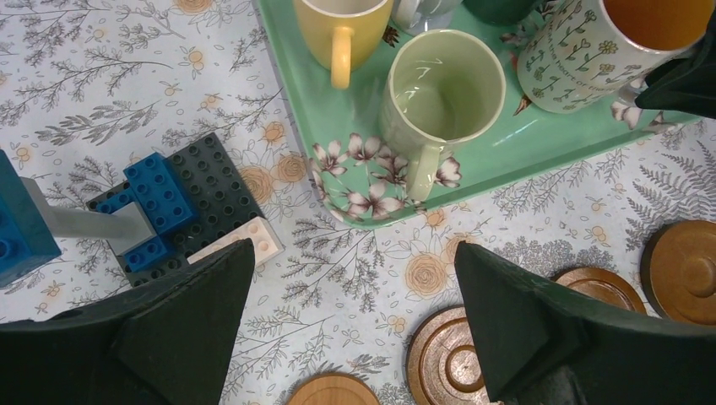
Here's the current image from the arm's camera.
The green tray at pixel (535, 141) lies ahead of the gripper tips, along the gripper axis, by 20 centimetres.
The floral mug at pixel (607, 38) lies ahead of the gripper tips, along the gripper axis, by 17 centimetres.
The orange coaster at pixel (595, 282) lies ahead of the gripper tips, along the gripper axis, by 8 centimetres.
The off-center distance of the green tray at pixel (535, 141) from the gripper centerline is 18 centimetres to the right.
The lateral offset of the orange coaster at pixel (595, 282) from the gripper fingertips is 23 centimetres to the right.
